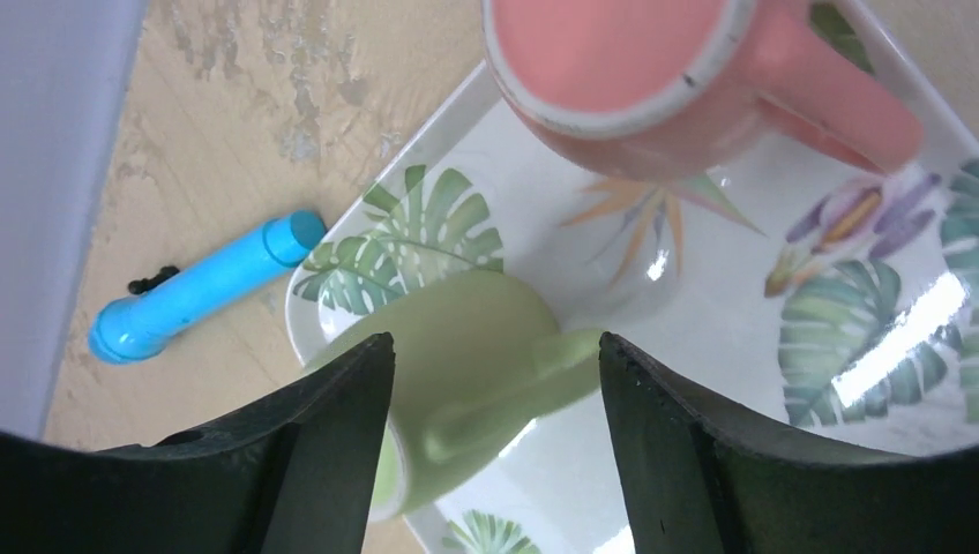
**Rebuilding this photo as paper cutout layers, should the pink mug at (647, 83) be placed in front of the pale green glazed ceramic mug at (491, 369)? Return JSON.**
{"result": "yes"}

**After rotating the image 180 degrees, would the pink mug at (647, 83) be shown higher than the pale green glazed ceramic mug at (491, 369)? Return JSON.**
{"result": "no"}

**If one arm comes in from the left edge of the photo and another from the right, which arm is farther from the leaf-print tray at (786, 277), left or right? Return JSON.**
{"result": "left"}

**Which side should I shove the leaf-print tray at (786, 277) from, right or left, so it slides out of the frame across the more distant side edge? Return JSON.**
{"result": "right"}

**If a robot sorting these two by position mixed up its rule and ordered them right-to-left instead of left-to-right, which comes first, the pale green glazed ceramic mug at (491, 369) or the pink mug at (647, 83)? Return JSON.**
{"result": "the pink mug"}

